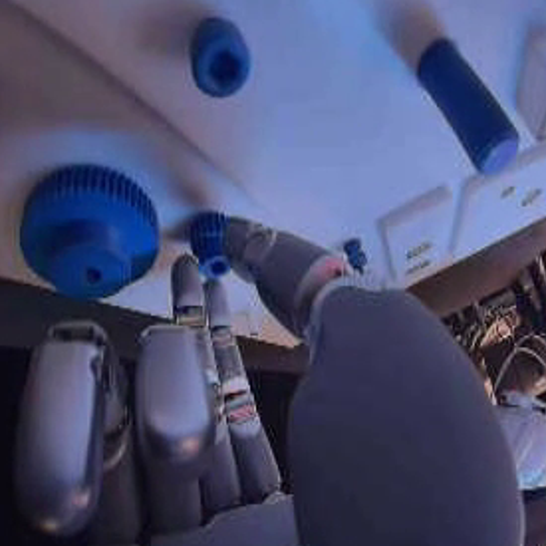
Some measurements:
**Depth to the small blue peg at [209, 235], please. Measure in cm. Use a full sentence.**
The small blue peg at [209, 235] sits 12.4 cm from the camera.

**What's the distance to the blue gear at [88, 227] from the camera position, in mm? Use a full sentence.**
Measured from the camera, the blue gear at [88, 227] is 90 mm away.

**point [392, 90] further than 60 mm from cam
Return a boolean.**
true

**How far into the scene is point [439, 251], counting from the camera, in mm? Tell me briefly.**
Along the camera's viewing axis, point [439, 251] is 227 mm out.

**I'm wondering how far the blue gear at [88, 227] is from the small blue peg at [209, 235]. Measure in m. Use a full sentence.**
The small blue peg at [209, 235] and the blue gear at [88, 227] sit about 0.053 m from each other.

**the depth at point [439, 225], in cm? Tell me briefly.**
The range from the camera to point [439, 225] is 18.4 cm.

